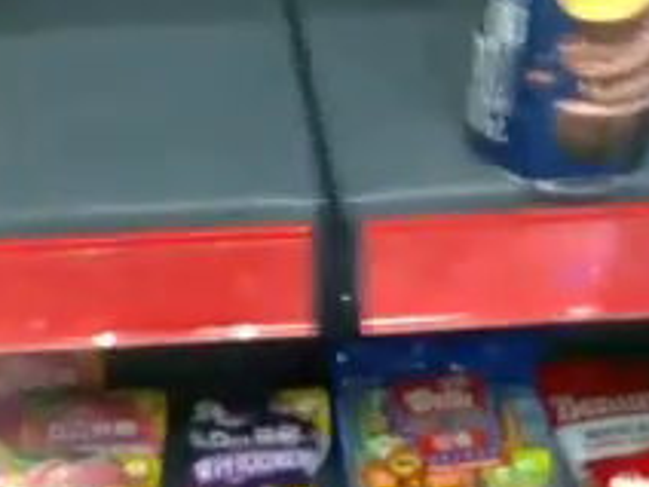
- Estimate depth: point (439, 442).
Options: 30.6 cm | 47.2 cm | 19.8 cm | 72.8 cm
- 72.8 cm
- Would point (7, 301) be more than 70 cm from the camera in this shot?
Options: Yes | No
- No
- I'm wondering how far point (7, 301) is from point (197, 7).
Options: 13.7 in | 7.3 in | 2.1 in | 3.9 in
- 7.3 in
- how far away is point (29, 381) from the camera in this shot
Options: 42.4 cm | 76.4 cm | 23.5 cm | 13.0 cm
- 76.4 cm
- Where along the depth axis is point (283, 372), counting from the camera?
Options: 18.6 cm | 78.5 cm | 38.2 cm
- 78.5 cm
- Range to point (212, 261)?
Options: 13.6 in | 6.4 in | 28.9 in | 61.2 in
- 13.6 in
